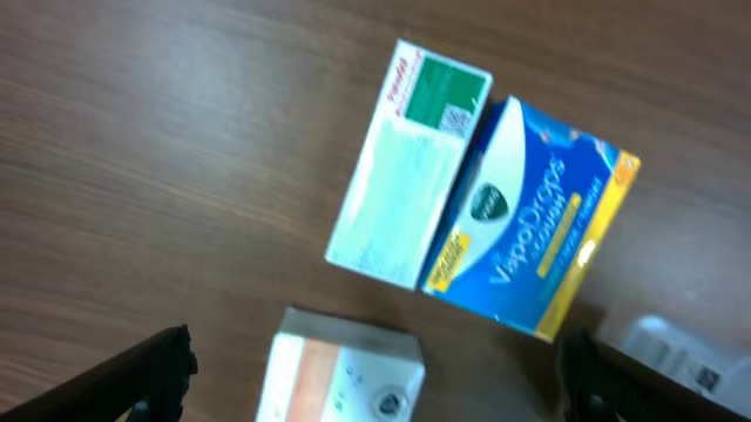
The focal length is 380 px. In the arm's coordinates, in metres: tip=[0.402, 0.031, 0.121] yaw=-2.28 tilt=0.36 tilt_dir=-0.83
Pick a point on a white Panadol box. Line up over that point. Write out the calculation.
White Panadol box: at (437, 88)
Where the gripper would land: (364, 255)
Error right in the picture: about 0.036 m
Error up in the picture: about 0.087 m
Picture right, in the arm's axes = (cos(yaw), sin(yaw)) = (cos(-2.28), sin(-2.28)) = (-0.651, -0.759)
Picture up, in the arm's axes = (-sin(yaw), cos(yaw)) = (0.759, -0.651)
Move = error right * picture right + error up * picture up = 0.036 * (-0.651, -0.759) + 0.087 * (0.759, -0.651) = (0.043, -0.084) m
New position = tip + move = (0.402, 0.031) + (0.043, -0.084) = (0.445, -0.053) m
Length of the move = sqrt(0.043^2 + (-0.084)^2) = 0.094 m
Lined up before the move (within 0.02 m)? 0.094 >= 0.02, so no
